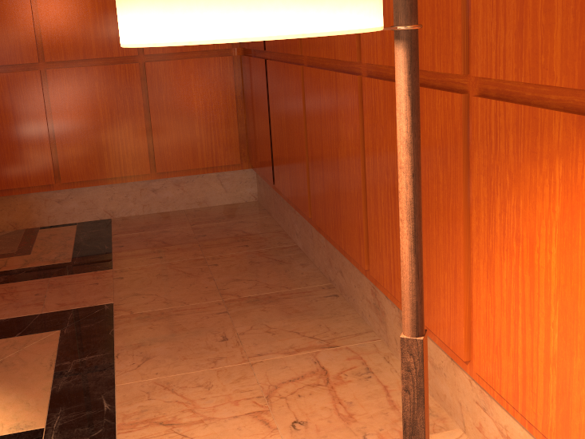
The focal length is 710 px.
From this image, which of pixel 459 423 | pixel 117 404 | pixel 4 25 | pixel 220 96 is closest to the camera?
pixel 459 423

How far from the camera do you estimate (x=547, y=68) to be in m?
1.45

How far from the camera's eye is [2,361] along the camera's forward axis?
2.85 m

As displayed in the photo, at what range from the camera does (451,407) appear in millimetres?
2278

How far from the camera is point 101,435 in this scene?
7.55 feet

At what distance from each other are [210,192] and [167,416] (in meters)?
2.75

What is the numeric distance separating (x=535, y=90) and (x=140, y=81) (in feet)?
11.6

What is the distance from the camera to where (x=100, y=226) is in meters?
4.69

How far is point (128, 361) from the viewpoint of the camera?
278 cm

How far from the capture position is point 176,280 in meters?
3.62

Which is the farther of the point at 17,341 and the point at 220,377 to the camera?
the point at 17,341

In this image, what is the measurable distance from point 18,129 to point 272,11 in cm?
427

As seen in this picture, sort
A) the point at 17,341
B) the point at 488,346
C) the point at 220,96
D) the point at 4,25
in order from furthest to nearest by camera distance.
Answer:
1. the point at 220,96
2. the point at 4,25
3. the point at 17,341
4. the point at 488,346

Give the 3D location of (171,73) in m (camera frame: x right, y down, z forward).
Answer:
(-0.81, -0.98, 4.68)

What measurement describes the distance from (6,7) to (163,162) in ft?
4.55

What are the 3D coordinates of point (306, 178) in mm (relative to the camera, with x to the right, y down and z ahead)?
(70, -202, 3462)

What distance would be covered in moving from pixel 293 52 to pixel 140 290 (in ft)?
4.57

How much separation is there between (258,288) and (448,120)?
176cm

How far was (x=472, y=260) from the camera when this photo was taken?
188 cm

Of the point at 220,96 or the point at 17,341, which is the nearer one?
the point at 17,341

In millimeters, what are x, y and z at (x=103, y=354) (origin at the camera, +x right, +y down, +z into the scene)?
(-757, 540, 2854)

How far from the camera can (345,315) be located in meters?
3.08

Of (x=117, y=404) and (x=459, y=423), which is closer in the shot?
(x=459, y=423)
